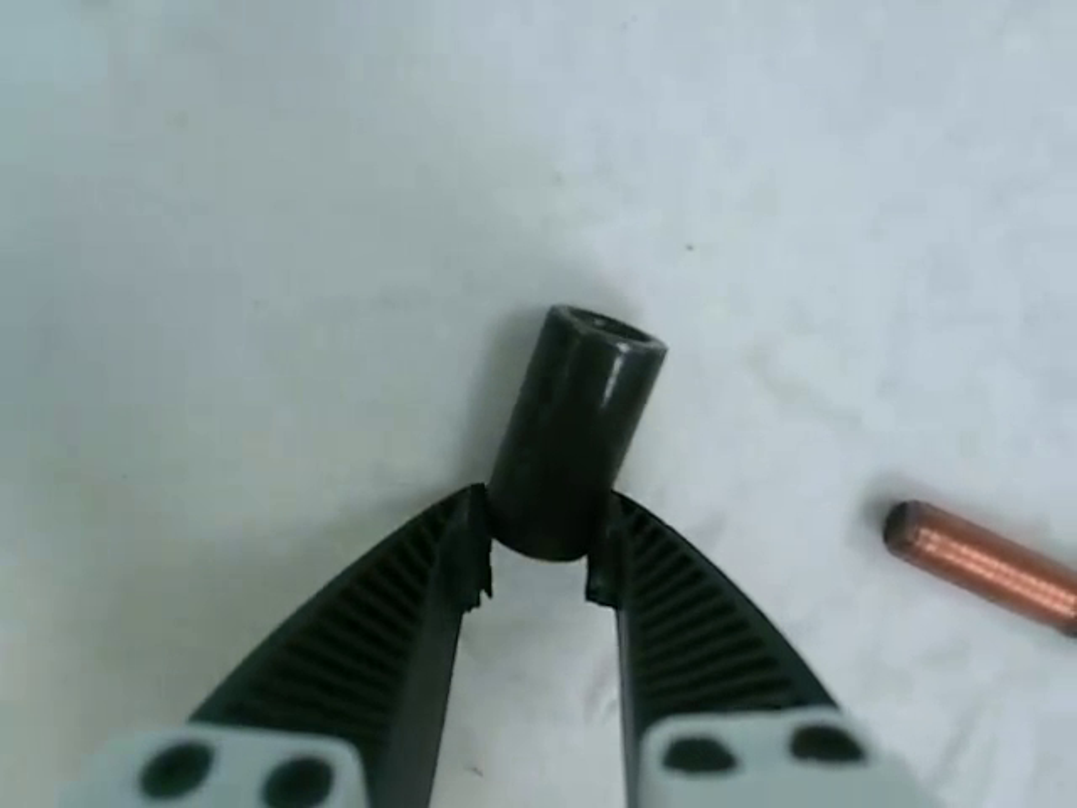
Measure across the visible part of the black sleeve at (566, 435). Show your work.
Real size ≈ 1.9 cm
Edge pixels: (512, 416), (624, 457)
Apparent size = √((624 − 512)² + (457 − 416)²) = 119 px
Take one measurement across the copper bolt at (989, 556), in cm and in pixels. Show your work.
Real size ≈ 1.1 cm
Edge pixels: (973, 593), (1000, 534)
Apparent size = √((1000 − 973)² + (593 − 534)²) = 65 px
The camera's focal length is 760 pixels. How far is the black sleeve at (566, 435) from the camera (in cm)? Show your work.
Distance from the camera = focal length × real size / apparent size = 760 × 1.9 / 119 = 12.1 cm
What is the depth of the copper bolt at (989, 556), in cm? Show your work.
Distance from the camera = focal length × real size / apparent size = 760 × 1.1 / 65 = 12.9 cm
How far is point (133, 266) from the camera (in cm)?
13.1
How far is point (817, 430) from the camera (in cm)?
13.4
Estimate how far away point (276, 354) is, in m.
0.13
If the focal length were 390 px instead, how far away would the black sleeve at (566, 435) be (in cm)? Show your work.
Distance from the camera = focal length × real size / apparent size = 390 × 1.9 / 119 = 6.2 cm
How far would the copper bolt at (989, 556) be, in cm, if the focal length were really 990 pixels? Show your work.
Distance from the camera = focal length × real size / apparent size = 990 × 1.1 / 65 = 16.8 cm
